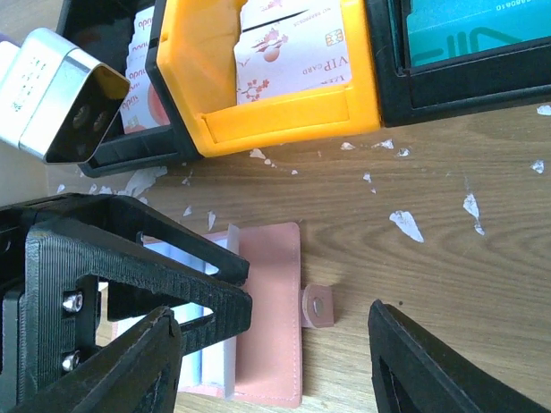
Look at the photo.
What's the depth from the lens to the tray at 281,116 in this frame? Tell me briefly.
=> From the lens, the tray at 281,116 is about 20.6cm away.
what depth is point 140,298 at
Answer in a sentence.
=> Judging by eye, point 140,298 is 18.0cm from the camera.
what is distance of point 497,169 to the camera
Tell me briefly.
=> In camera coordinates, point 497,169 has a depth of 18.5cm.
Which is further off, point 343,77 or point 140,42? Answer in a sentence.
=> Of the two, point 343,77 and point 140,42, the farther is point 140,42.
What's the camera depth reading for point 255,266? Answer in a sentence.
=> From where the picture was taken, point 255,266 is about 23.4cm away.
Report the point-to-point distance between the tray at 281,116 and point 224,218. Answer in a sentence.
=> In the real scene, the tray at 281,116 and point 224,218 are separated by 8.9cm, point to point.
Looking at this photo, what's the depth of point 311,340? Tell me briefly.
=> Point 311,340 appears at a camera distance of 20.5cm.
